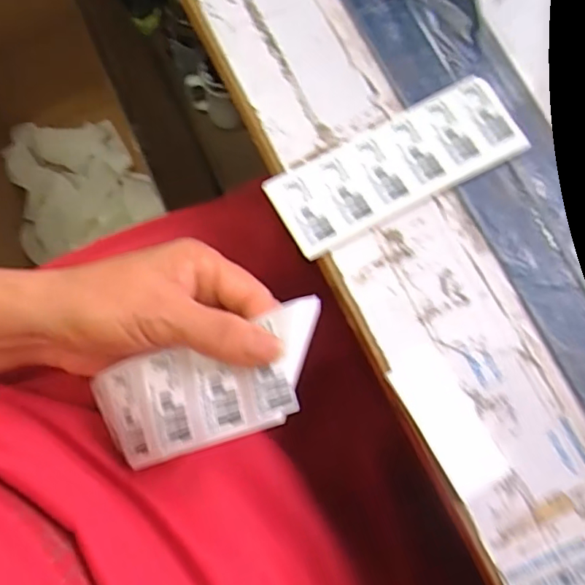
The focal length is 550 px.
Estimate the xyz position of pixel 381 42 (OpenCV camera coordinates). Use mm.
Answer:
(59, -167, 367)

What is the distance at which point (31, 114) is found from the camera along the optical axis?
3.389ft

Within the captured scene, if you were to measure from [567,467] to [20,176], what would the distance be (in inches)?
42.47

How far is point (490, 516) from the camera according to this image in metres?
0.29

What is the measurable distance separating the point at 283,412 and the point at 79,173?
1.03 meters

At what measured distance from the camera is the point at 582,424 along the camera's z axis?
0.31 m

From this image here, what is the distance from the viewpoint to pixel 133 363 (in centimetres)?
27.5

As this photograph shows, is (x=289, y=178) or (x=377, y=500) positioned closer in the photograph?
(x=289, y=178)

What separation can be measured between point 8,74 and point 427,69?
0.84m

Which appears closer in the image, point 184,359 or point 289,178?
point 184,359

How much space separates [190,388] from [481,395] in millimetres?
163

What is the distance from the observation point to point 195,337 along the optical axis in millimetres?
250

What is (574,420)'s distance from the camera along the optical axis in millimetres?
306

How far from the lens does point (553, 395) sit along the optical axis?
0.31 m

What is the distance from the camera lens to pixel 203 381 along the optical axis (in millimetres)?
263

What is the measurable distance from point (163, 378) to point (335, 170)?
0.16m

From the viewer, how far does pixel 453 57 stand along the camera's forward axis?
0.36m

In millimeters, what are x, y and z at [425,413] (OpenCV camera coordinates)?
(74, 67, 306)

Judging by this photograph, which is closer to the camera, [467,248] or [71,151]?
[467,248]

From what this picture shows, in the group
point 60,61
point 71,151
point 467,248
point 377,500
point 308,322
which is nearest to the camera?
point 308,322

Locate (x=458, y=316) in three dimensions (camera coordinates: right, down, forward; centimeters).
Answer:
(9.7, 1.4, 32.0)

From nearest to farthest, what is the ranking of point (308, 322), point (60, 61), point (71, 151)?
point (308, 322) < point (60, 61) < point (71, 151)

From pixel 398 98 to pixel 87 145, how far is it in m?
0.93
